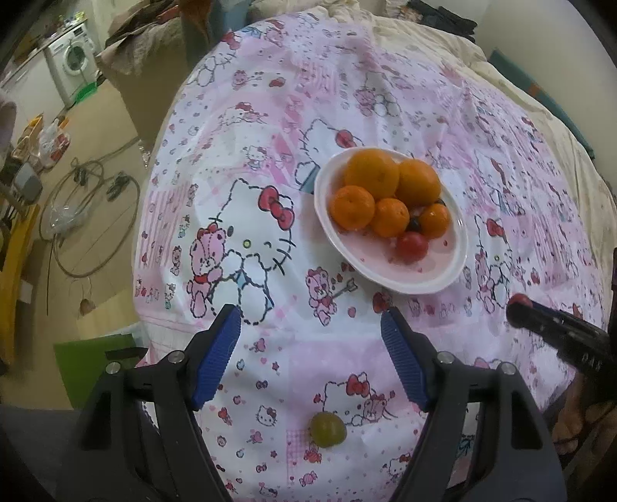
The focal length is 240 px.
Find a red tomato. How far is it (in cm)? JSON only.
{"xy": [412, 245], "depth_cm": 23.3}
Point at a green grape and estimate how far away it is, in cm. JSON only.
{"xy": [328, 431], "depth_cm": 14.2}
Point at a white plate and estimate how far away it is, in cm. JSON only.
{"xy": [367, 251], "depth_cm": 24.2}
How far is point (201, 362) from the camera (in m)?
0.070
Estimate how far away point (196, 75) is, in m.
0.267
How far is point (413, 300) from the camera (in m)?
0.229
